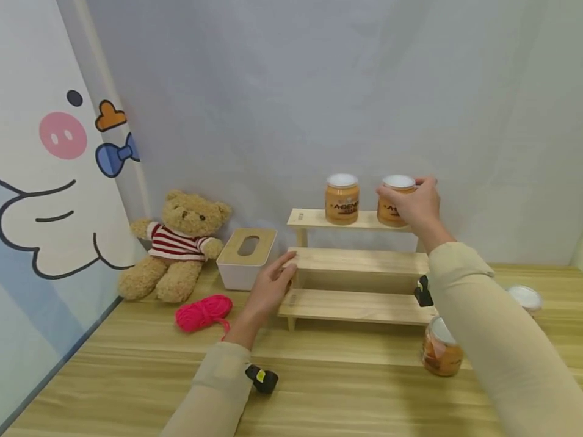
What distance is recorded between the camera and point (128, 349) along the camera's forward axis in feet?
1.898

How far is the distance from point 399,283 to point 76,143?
2.240ft

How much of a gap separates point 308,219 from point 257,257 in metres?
0.150

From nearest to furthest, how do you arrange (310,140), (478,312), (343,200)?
1. (478,312)
2. (343,200)
3. (310,140)

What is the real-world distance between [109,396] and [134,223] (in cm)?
39.0

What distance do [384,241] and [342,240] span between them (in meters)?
0.101

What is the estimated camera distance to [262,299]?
50.2 cm

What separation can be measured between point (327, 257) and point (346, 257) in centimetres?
3.8

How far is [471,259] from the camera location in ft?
1.188

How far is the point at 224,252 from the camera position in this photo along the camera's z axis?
678 mm

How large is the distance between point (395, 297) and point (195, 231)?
1.497ft

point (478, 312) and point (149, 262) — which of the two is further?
point (149, 262)

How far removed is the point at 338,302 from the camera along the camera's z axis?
1.868 feet

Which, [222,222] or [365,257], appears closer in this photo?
[365,257]

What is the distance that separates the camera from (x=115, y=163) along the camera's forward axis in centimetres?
70.2

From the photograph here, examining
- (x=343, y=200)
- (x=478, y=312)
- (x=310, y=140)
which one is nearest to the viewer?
(x=478, y=312)

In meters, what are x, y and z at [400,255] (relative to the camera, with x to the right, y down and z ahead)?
(0.214, 0.081, 0.591)

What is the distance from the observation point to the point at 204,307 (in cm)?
60.1

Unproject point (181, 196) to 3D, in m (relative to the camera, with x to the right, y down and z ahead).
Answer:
(-0.243, -0.055, 0.731)

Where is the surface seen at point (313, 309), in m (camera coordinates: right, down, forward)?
(0.039, 0.181, 0.554)

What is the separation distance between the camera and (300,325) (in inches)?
22.84

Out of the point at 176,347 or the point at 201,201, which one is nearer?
the point at 176,347

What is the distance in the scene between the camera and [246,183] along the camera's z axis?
0.765 meters
